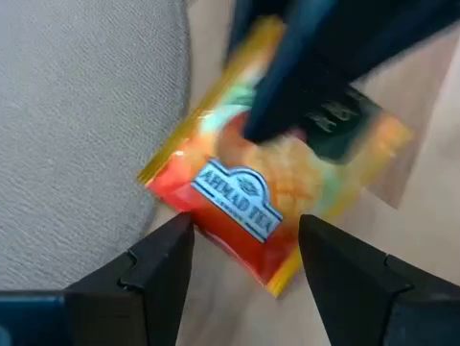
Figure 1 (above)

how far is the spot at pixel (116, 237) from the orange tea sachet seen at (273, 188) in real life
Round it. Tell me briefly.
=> About 0.06m, straight-line.
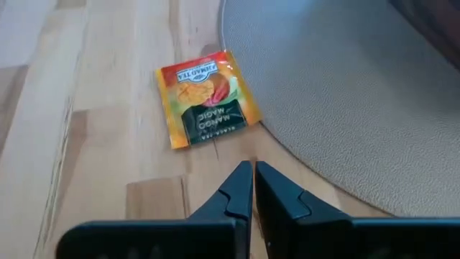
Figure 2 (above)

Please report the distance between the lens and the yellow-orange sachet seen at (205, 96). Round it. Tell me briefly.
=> It's roughly 0.18m from the lens.
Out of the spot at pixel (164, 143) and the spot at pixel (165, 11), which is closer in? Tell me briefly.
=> The spot at pixel (164, 143), by the look of it.
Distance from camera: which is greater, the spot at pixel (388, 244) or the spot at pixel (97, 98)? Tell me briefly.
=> The spot at pixel (97, 98) is the farther one.
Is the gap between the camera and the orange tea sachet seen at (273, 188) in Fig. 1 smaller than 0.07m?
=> no
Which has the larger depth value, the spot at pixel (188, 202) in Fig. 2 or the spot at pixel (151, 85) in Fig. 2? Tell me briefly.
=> The spot at pixel (151, 85) in Fig. 2 is farther.
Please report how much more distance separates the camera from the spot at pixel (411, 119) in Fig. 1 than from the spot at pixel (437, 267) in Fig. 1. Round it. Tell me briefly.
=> The spot at pixel (411, 119) in Fig. 1 is 0.03m farther back.
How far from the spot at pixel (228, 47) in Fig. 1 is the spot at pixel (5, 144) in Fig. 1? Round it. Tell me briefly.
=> roughly 0.09m
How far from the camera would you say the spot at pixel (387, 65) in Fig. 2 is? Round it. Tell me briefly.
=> Somewhere near 0.19m.
